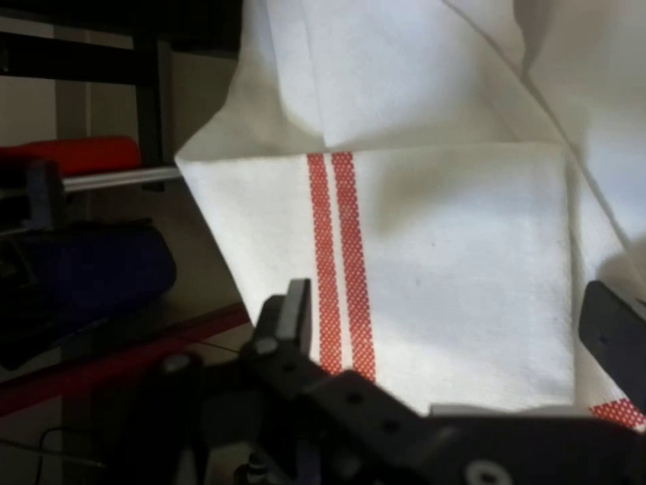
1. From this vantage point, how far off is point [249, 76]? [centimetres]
22.9
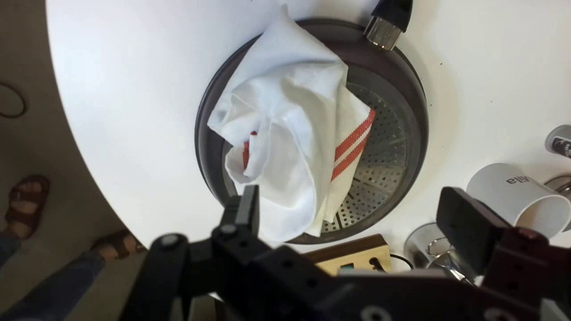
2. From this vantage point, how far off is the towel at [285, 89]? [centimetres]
30.0
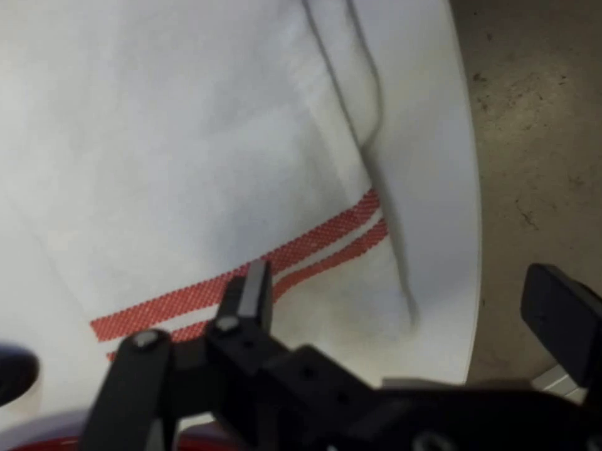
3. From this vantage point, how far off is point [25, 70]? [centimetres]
15.9
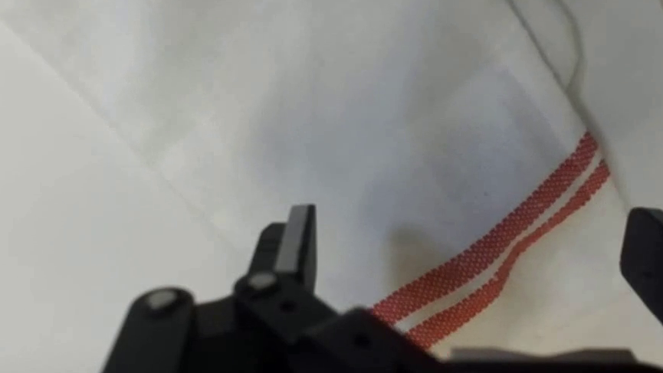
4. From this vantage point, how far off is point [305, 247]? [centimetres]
13.3
